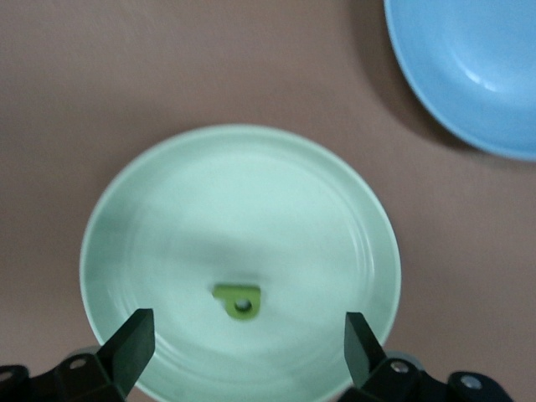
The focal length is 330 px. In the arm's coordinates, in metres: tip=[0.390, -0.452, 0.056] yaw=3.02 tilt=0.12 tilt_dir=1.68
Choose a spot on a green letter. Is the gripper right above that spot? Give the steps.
Green letter: at (239, 300)
Spot straight below the gripper: (253, 280)
Gap right in the picture ≈ -0.010 m
Gap up in the picture ≈ -0.014 m
Picture right, in the arm's axes = (cos(yaw), sin(yaw)) = (cos(3.02), sin(3.02)) = (-0.993, 0.121)
Picture up, in the arm's axes = (-sin(yaw), cos(yaw)) = (-0.121, -0.993)
Move = gap right × picture right + gap up × picture up = -0.010 × (-0.993, 0.121) + (-0.014) × (-0.121, -0.993) = (0.012, 0.013) m
Target = tip + move = (0.390, -0.452) + (0.012, 0.013) = (0.402, -0.439) m
Distance to move = √(0.012² + 0.013²) = 0.018 m
Lined up (within 0.02 m)? 0.018 < 0.02, so yes
